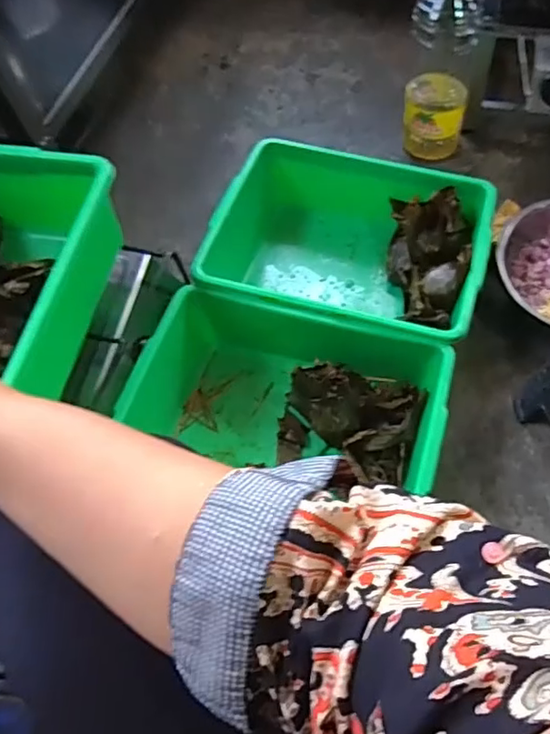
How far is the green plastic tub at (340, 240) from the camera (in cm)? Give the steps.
Edge pixels: (215, 208), (488, 266)
Physical size ~ 42.5 cm
Size in pixels = sqrt((488 - 215)**2 + (266 - 208)**2) = 279 px
Focal length ~ 580 px
Distance from the camera = focal length * physical size / size in pixels = 580 * 42.5 / 279 = 88.4 cm
